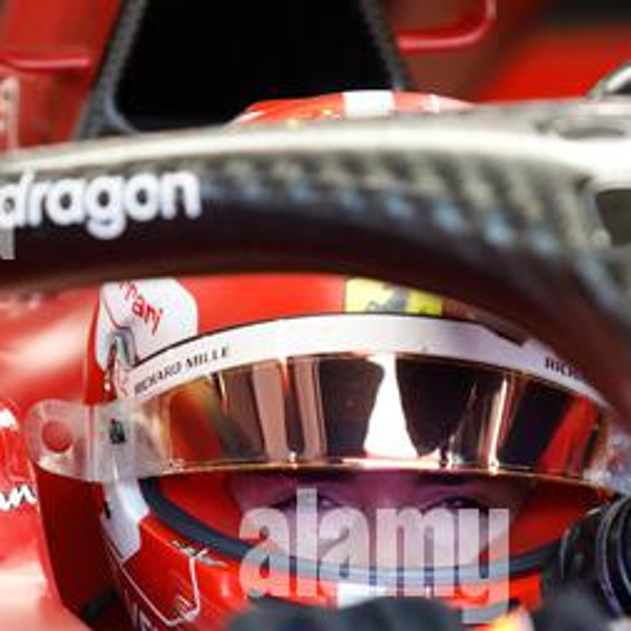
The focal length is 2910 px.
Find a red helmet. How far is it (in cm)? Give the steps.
Pixel: (325, 437)
Edges: (36, 447), (624, 437)
Size in pixels = √((624 - 36)² + (447 - 437)²) = 588 px
Real size ≈ 29.0 cm
Depth = focal length × real size / size in pixels = 2910 × 29.0 / 588 = 143.5 cm
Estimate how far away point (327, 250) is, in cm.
115.7
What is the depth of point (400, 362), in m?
1.412
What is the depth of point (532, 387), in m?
1.429
